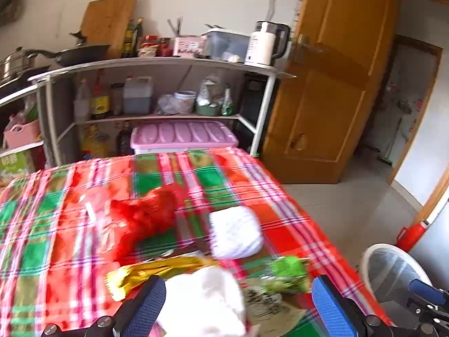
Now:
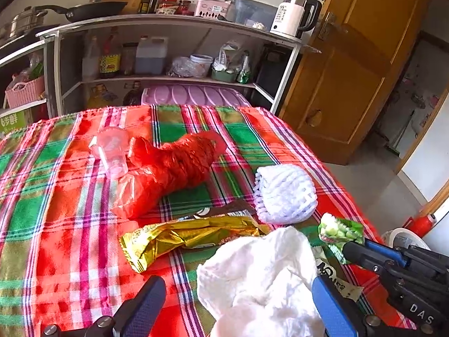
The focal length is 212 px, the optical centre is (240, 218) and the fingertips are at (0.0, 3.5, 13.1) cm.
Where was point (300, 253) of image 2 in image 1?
[224, 285]
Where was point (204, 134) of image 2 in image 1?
[168, 186]
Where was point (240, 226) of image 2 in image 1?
[187, 265]
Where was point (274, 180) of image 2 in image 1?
[221, 224]
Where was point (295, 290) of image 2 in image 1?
[220, 313]
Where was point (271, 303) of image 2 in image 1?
[201, 323]
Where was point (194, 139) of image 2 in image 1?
[158, 193]
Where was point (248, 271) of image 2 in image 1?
[183, 300]
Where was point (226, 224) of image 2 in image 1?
[177, 264]
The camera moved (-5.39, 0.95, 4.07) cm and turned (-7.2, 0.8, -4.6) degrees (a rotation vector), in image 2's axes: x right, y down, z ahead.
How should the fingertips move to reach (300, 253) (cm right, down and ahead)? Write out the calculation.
In image 1: (224, 285)
Lens distortion: small
Corrected for the turn = (224, 285) rotated by (7.2, -0.8, 4.6) degrees = (217, 255)
Disparity in x = 217 - 300 = -83 px
Pixels from centre = 217 - 240 = -23 px
Depth = (focal length * move right - pixels from centre * move ahead) / disparity = (212 * (-5.39) - (-23) * 4.07) / (-83) = (-1142.68 - (-93.61)) / (-83) = -1049.07 / (-83) = 12.6 cm
Right of the camera = (x - centre x) * depth / focal length = (300 - 240) * 12.6 / 212 = 3.6 cm
Down from the camera = (y - centre y) * depth / focal length = (253 - 218) * 12.6 / 212 = 2.1 cm
From the fingertips = (right, down, depth) - fingertips = (3.6, 2.1, 12.6) - (0.0, 3.5, 13.1) = (3.6, -1.4, -0.5) cm
Between the fingers? maybe
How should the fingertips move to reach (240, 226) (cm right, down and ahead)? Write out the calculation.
In image 1: (187, 265)
Lens distortion: small
Corrected for the turn = (187, 265) rotated by (7.2, -0.8, 4.6) degrees = (182, 233)
Disparity in x = 182 - 240 = -58 px
Pixels from centre = 182 - 240 = -58 px
Depth = (focal length * move right - pixels from centre * move ahead) / disparity = (212 * (-5.39) - (-58) * 4.07) / (-58) = (-1142.68 - (-236.06)) / (-58) = -906.62 / (-58) = 15.6 cm
Right of the camera = (x - centre x) * depth / focal length = (240 - 240) * 15.6 / 212 = 0.0 cm
Down from the camera = (y - centre y) * depth / focal length = (226 - 218) * 15.6 / 212 = 0.6 cm
From the fingertips = (right, down, depth) - fingertips = (0.0, 0.6, 15.6) - (0.0, 3.5, 13.1) = (0.0, -2.9, 2.5) cm
Between the fingers? no
